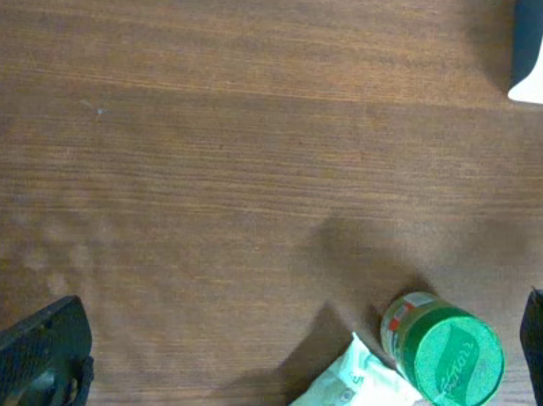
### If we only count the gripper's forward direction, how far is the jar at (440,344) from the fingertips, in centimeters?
14.8 centimeters.

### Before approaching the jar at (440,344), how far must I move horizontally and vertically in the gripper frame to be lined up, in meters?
0.094 meters to the right, 0.175 meters down.

